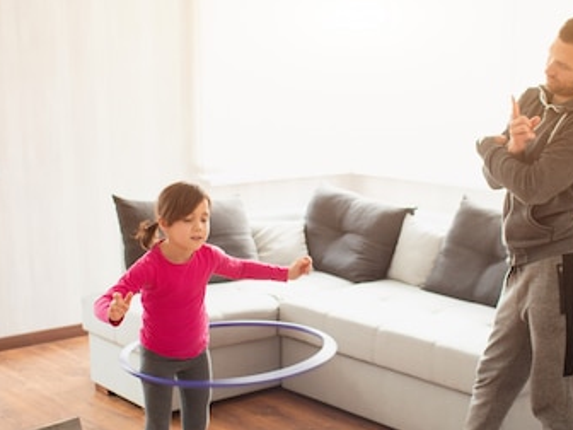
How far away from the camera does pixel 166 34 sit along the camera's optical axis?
6377mm

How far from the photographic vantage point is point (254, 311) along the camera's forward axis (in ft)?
16.4

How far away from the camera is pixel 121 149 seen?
6.29 m

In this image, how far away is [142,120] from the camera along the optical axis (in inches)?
250

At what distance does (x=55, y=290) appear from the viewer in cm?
615

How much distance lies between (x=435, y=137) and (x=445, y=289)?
174 cm

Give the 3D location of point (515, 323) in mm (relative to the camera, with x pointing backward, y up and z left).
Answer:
(-3661, -385, -816)

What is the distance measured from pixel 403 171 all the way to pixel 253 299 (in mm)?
2127

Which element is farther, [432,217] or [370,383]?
[432,217]

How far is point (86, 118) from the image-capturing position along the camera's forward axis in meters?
6.14

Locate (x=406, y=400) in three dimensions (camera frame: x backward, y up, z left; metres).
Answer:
(-4.43, -0.79, -0.51)

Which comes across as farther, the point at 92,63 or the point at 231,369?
the point at 92,63

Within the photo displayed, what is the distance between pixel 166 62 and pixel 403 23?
1563 mm

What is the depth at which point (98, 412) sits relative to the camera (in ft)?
16.0

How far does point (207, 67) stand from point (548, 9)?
2113 mm

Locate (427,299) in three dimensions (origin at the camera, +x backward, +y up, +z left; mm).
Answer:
(-5023, -409, -682)

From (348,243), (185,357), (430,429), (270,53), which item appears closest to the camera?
(185,357)

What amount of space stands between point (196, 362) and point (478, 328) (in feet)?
4.94

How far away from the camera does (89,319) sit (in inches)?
204

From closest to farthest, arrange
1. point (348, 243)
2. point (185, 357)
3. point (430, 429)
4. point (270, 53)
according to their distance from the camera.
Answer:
1. point (185, 357)
2. point (430, 429)
3. point (348, 243)
4. point (270, 53)

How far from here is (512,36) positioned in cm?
599

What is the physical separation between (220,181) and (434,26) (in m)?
1.66

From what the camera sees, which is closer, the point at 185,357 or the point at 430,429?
the point at 185,357
